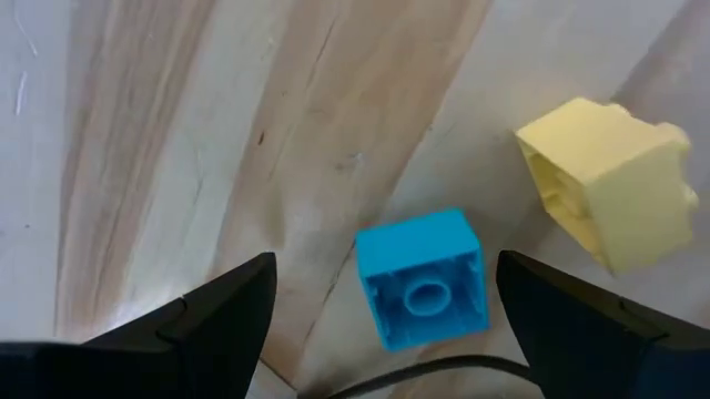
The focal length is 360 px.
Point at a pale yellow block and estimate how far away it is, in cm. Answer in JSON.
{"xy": [609, 183], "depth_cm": 7.4}
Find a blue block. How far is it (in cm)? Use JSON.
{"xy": [422, 290], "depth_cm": 9.9}
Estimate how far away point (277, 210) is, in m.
0.11
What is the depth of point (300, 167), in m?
0.10
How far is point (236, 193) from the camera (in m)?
0.10
